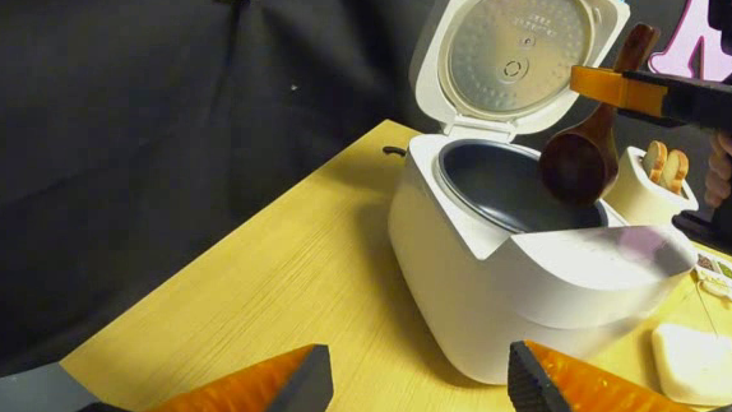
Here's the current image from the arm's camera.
true distance the toaster @ (x=651, y=184) to the worktop @ (x=313, y=311): 0.506 m
the open rice cooker @ (x=517, y=260) to pixel (x=305, y=66) straight line: 0.721 m
more distant: pixel (x=185, y=47) or the worktop @ (x=313, y=311): pixel (x=185, y=47)
sensor-to-open rice cooker @ (x=517, y=260) distance: 0.252 m
